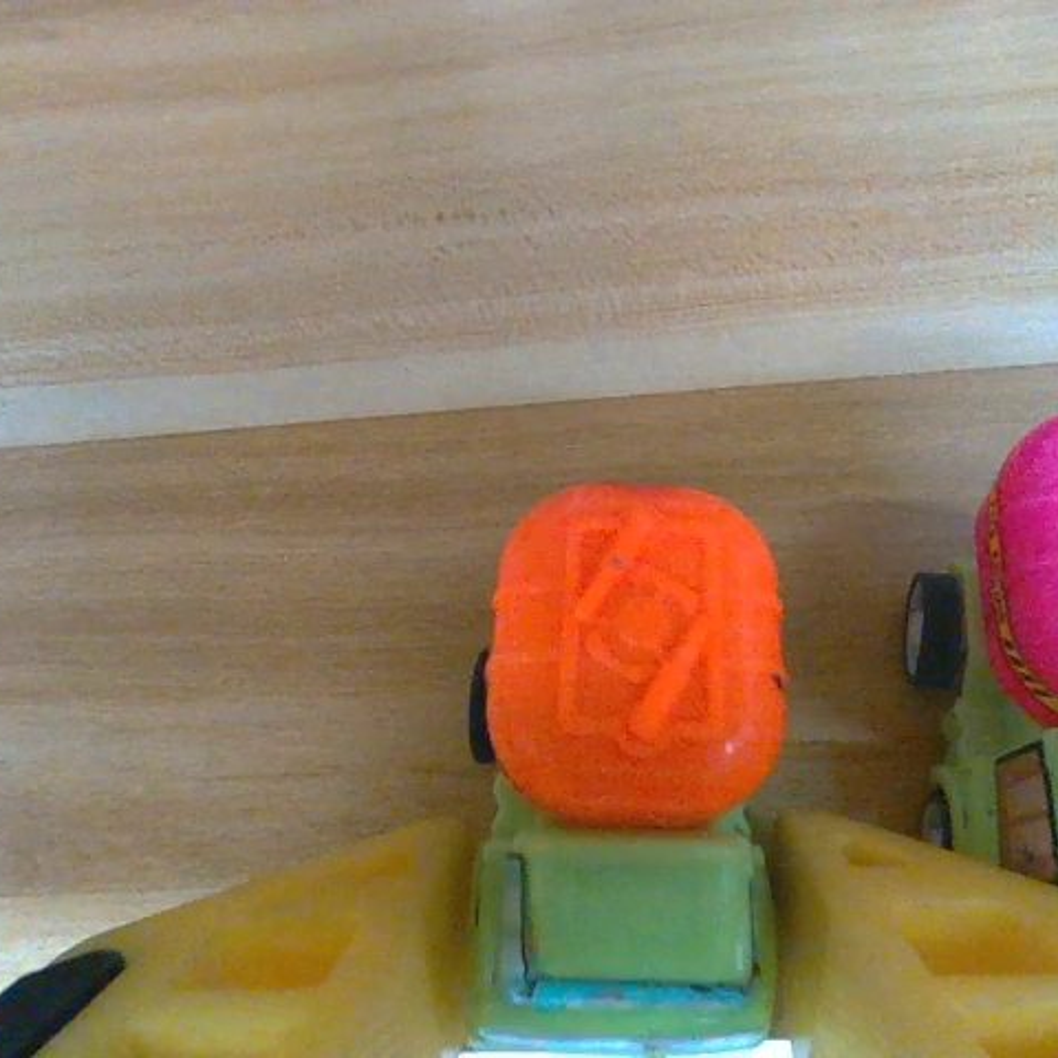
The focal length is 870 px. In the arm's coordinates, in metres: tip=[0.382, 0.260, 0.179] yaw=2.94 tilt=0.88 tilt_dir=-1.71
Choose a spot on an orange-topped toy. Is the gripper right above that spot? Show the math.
Orange-topped toy: pixel (638, 677)
Going straight down, the gripper lands at: (620, 859)
Offset right in the picture ≈ 0.005 m
Offset up in the picture ≈ 0.012 m
Picture right, in the arm's axes = (cos(yaw), sin(yaw)) = (cos(2.94), sin(2.94)) = (-0.980, 0.200)
Picture up, in the arm's axes = (-sin(yaw), cos(yaw)) = (-0.200, -0.980)
Move = offset right × picture right + offset up × picture up = 0.005 × (-0.980, 0.200) + 0.012 × (-0.200, -0.980) = (-0.007, -0.011) m
New position = tip + move = (0.382, 0.260) + (-0.007, -0.011) = (0.375, 0.249) m
Distance to move = √((-0.007)² + (-0.011)²) = 0.013 m
Lined up (within 0.02 m)? 0.013 < 0.02, so yes
